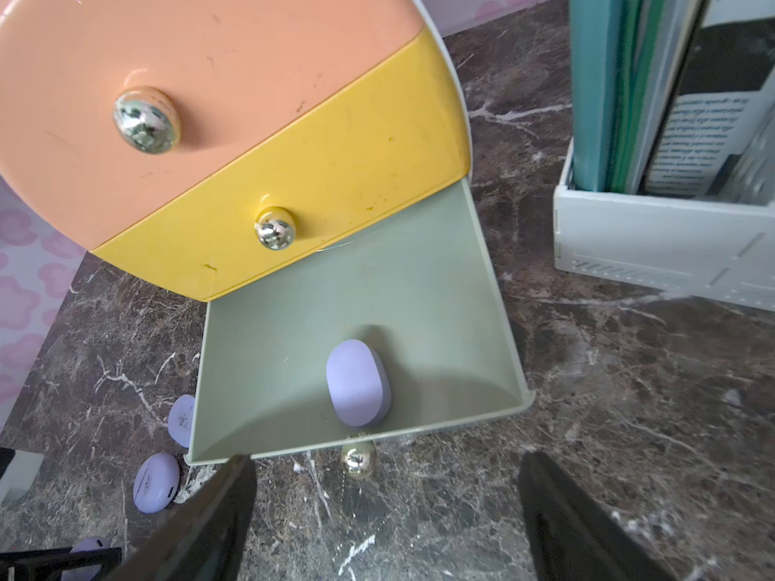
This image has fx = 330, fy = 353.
If the gripper stays perfectly still, does the metal knob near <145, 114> have to move to the right to line up with it?
Options: Yes | No
Yes
Is the drawer near <377, 149> more than 0.06 metres distant from the gripper fingertips along a straight line?
Options: Yes | No
Yes
If the gripper moves 0.04 metres straight forward, do its fingertips overshoot the position level with the metal knob?
Options: Yes | No
No
